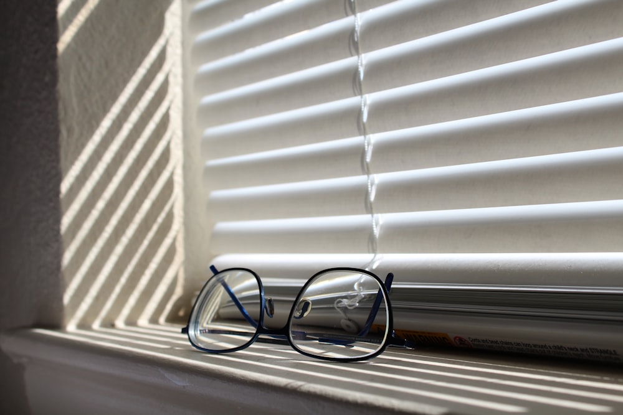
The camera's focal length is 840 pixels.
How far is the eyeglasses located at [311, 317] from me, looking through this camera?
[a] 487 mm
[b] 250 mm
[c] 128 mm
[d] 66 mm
a
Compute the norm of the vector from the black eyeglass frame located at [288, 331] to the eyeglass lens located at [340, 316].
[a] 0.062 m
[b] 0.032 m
b
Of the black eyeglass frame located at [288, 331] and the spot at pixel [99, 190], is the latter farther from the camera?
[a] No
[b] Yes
b
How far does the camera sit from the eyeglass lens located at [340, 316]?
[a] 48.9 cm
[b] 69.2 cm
a
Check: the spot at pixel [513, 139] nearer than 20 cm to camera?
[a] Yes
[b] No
b
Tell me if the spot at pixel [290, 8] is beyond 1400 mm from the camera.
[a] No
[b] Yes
a
